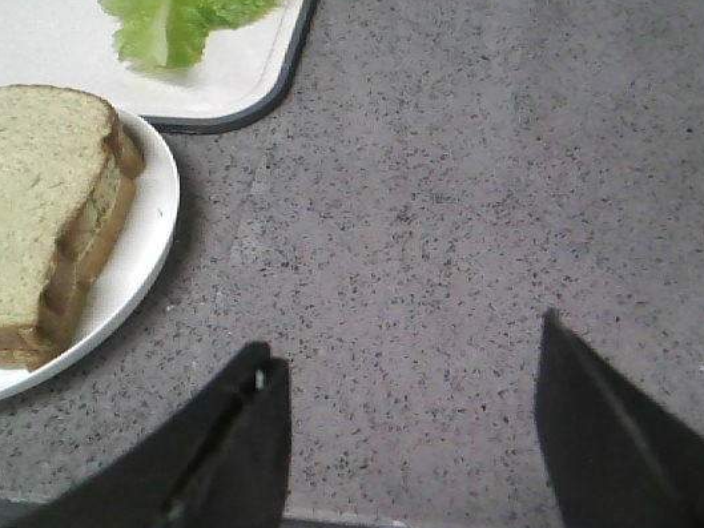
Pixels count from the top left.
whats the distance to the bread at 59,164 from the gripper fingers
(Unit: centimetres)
26.0

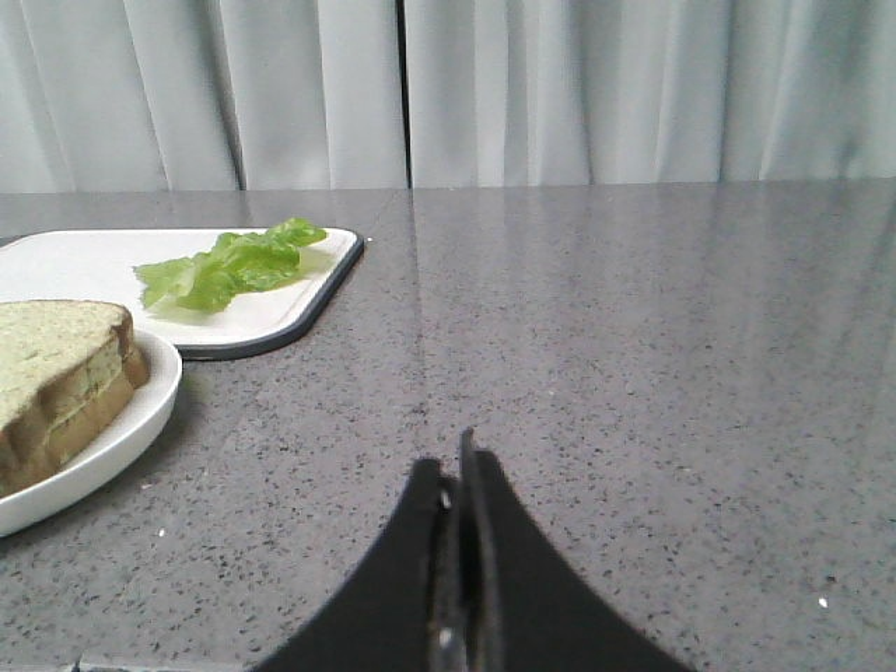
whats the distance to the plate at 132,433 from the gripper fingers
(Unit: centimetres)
20.8

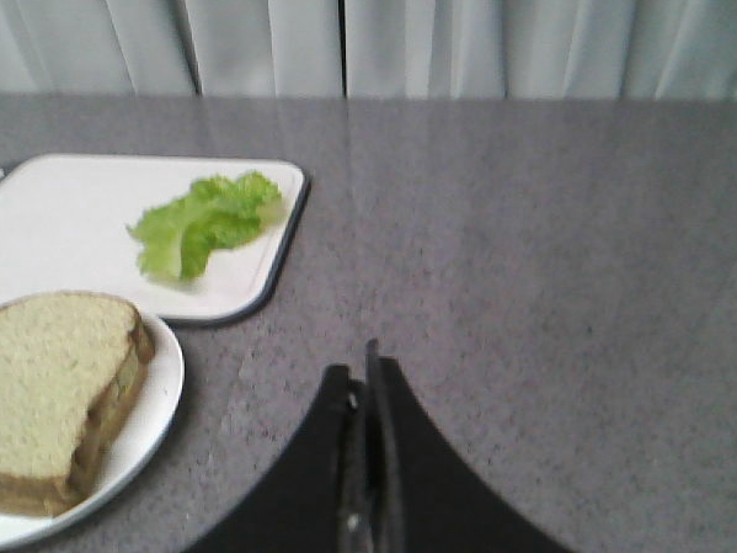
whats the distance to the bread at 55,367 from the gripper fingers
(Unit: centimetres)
30.8

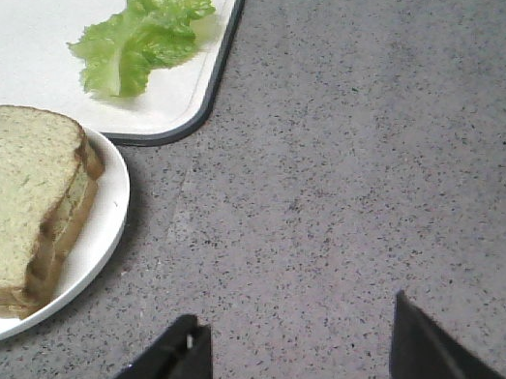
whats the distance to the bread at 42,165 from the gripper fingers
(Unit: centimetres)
26.2

